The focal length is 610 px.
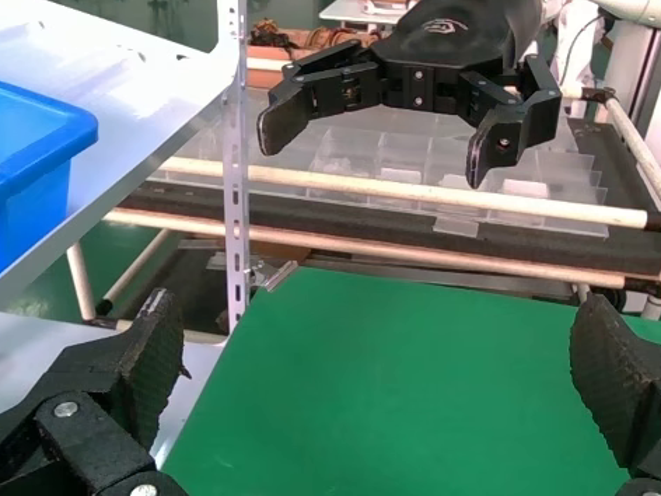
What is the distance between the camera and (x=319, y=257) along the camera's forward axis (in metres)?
1.151

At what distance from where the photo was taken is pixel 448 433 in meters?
0.599

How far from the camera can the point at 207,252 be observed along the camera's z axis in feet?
5.361

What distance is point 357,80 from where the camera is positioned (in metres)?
0.335

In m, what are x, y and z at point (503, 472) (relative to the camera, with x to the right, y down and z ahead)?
(0.163, 0.213, 0.561)

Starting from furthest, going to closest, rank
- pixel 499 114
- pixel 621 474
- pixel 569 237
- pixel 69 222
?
pixel 569 237 > pixel 621 474 > pixel 69 222 > pixel 499 114

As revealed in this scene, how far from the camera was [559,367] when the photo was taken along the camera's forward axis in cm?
68.6

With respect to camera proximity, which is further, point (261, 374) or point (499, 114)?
point (261, 374)

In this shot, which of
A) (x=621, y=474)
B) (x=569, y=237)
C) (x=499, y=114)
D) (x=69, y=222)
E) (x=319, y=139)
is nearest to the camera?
(x=499, y=114)

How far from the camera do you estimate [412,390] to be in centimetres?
65.0

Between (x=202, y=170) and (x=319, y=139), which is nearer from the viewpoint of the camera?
(x=202, y=170)

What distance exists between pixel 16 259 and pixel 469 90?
0.855ft

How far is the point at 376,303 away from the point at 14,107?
50.9 centimetres

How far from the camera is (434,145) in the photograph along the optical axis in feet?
4.046

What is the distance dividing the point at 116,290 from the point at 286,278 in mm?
702

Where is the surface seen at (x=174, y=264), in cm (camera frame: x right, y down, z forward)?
(-40.3, 4.3, 159.0)

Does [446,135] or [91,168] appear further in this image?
[446,135]

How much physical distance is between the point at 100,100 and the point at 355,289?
15.53 inches

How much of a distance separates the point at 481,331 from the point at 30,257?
537mm

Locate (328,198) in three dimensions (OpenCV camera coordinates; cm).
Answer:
(-0.3, -8.8, 110.0)

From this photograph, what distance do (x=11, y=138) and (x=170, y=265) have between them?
124.4cm

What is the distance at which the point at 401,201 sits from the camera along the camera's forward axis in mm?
1081

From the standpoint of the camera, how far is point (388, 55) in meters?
0.336
